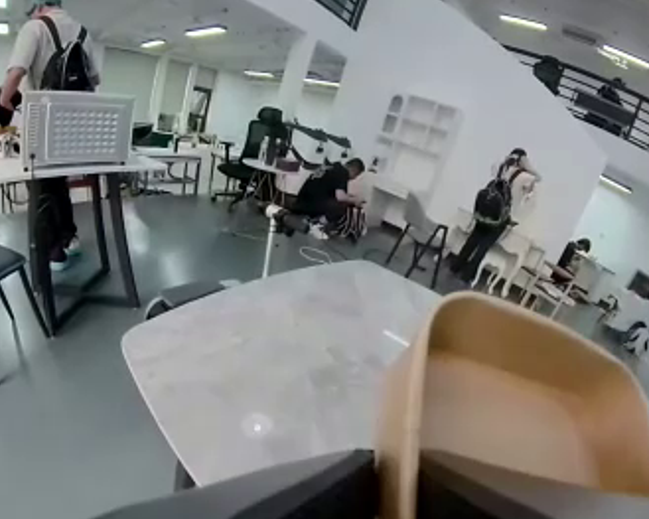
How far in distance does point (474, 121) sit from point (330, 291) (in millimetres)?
3851

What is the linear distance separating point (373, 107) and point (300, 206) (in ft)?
6.67

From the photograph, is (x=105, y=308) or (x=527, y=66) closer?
(x=105, y=308)

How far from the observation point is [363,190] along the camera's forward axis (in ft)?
12.55

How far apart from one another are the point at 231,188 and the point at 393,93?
255.1 centimetres

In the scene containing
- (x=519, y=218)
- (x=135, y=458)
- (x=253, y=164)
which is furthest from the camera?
(x=519, y=218)

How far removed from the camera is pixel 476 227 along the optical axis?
3094 mm

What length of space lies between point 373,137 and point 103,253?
11.984 feet

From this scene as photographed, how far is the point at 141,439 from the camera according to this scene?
88.4 centimetres

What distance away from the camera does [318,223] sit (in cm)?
322.6

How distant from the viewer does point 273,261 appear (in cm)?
246.8

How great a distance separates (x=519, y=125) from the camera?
312.7 centimetres

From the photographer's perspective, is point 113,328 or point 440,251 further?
point 440,251

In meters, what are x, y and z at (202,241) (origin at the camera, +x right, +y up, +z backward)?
(-1.042, 0.165, -2.551)

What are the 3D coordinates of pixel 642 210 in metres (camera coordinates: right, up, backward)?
(5.812, 1.218, -3.749)

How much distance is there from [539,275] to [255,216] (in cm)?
335.8

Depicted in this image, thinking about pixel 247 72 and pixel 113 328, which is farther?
pixel 247 72

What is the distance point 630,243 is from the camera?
3.95 meters

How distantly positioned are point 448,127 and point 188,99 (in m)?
5.50

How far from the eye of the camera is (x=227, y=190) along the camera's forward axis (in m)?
3.94

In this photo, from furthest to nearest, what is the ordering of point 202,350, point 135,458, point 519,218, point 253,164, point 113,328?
1. point 519,218
2. point 253,164
3. point 113,328
4. point 135,458
5. point 202,350

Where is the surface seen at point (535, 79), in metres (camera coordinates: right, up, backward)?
(2.475, 2.364, -2.940)

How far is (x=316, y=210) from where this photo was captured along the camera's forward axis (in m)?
3.19
